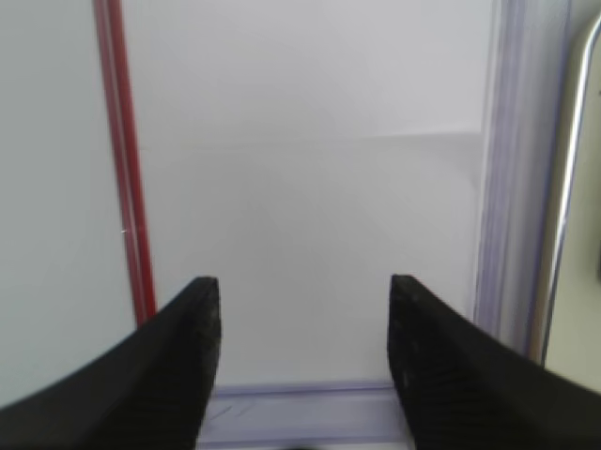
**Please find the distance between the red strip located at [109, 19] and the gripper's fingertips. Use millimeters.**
149 mm

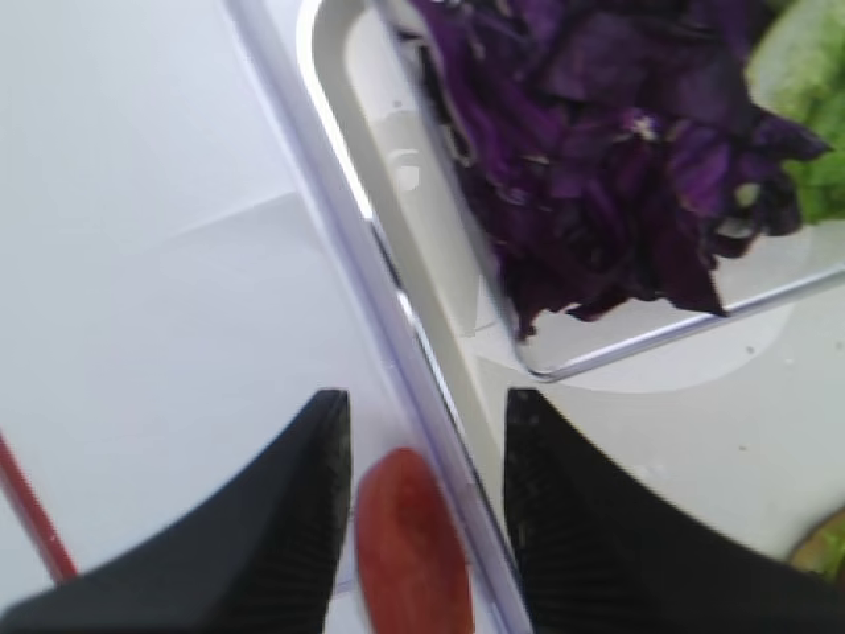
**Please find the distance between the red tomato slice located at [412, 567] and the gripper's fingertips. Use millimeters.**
108 mm

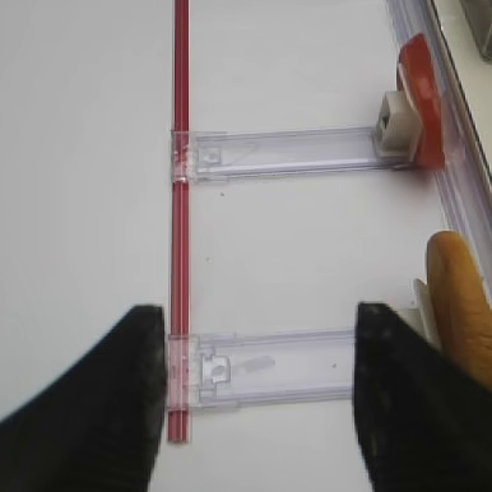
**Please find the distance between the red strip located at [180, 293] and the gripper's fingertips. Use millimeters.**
239 mm

